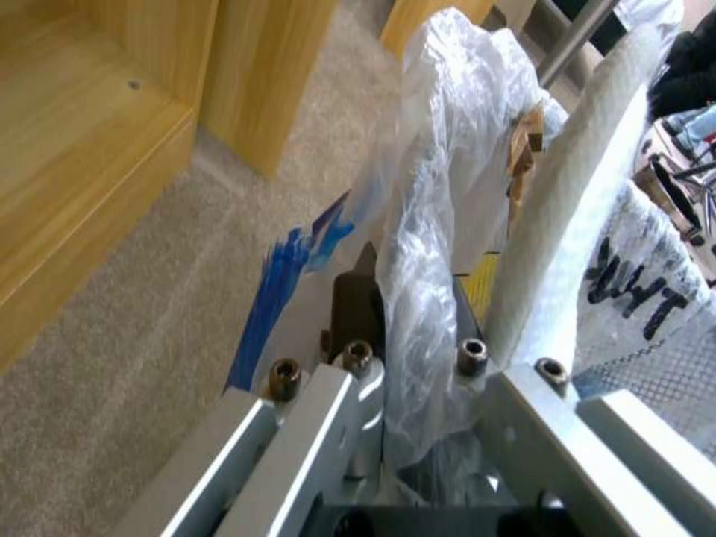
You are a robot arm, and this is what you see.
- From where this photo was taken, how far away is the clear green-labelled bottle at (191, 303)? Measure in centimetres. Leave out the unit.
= no clear green-labelled bottle visible
- Locate any bag and estimate the distance from the camera (centimetres).
= (425, 298), 10.1 centimeters
